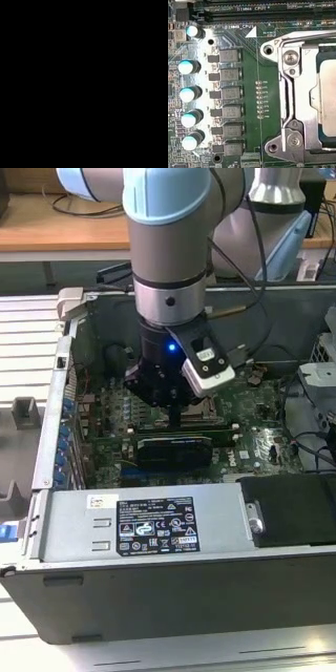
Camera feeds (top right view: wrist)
> What depth does the camera see the square metal-framed socket near (288, 101) at? I need it in centimetres.
17.5 centimeters
> please estimate depth for pixel (190, 39)
I need it in centimetres.
18.4 centimeters
> Checking: how far is pixel (301, 146) from my camera right now? I need it in centimetres.
17.6 centimeters
> depth from camera for pixel (261, 7)
I need it in centimetres.
17.6 centimeters
> Please estimate how far pixel (190, 39) lies from the square metal-framed socket near (288, 101). I need it in centimetres.
6.6 centimeters
> What's the range from the camera to pixel (239, 89)? I need it in centimetres.
17.6 centimeters
> Quick one: depth of pixel (257, 117)? I need it in centimetres.
18.2 centimeters
